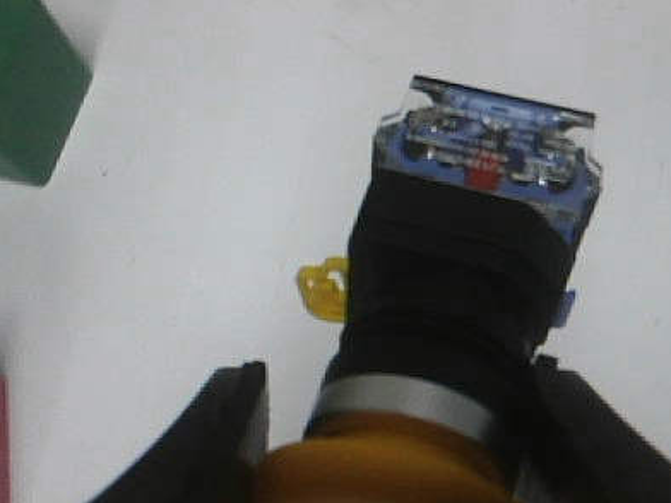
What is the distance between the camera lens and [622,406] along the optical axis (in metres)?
0.26

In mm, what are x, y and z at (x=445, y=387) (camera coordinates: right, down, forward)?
(13, 16, 99)

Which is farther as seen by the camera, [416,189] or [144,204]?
[144,204]

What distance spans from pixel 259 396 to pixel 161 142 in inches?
7.78

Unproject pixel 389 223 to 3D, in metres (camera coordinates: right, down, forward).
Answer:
(0.007, -0.004, 0.115)

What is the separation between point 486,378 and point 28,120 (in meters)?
0.21

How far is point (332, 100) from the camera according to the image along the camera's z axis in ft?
0.96

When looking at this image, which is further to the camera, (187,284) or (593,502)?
(187,284)

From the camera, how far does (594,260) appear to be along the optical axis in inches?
10.68

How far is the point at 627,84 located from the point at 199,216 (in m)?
0.15

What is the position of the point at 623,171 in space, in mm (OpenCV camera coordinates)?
(98, -27, 281)

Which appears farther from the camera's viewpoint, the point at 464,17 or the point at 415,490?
the point at 464,17

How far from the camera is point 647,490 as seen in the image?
7.9 centimetres

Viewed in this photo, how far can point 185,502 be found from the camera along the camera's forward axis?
80 millimetres

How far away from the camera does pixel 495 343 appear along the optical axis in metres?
0.10

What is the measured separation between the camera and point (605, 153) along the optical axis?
284 mm

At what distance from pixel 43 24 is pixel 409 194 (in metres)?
0.18

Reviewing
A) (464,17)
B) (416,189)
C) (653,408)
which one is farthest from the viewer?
(464,17)

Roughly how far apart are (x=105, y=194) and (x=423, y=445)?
8.30 inches

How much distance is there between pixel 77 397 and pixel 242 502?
0.18m

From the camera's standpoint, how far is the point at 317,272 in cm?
16.3

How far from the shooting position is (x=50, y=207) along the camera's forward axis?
0.28 metres

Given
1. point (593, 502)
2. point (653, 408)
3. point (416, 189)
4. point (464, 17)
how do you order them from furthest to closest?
point (464, 17) → point (653, 408) → point (416, 189) → point (593, 502)
